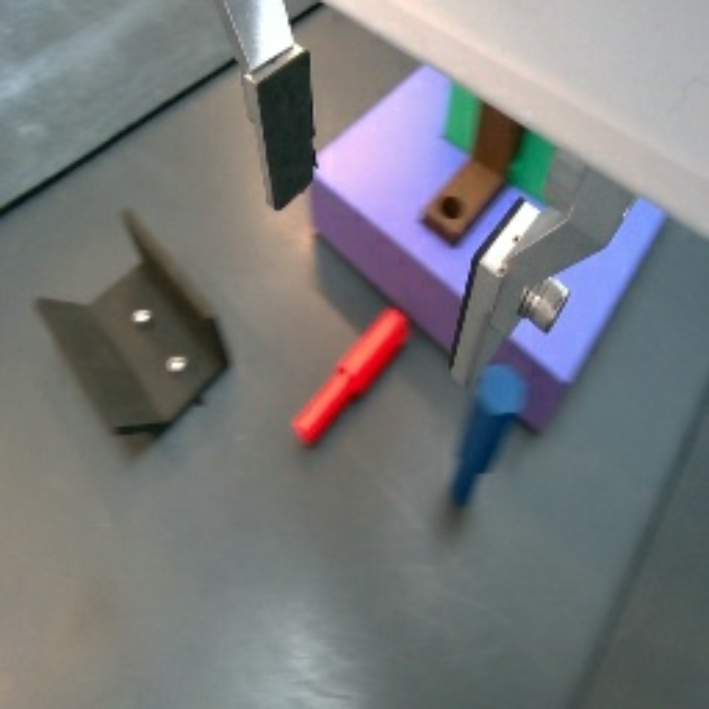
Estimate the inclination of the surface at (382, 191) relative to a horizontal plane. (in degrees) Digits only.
0
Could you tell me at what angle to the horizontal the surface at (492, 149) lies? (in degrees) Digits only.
88
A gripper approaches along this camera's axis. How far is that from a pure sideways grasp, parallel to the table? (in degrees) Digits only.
55
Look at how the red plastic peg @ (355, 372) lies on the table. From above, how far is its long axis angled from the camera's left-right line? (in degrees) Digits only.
42
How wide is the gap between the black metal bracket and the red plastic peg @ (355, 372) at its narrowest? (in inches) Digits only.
2.7
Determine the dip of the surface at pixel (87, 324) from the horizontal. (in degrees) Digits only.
52
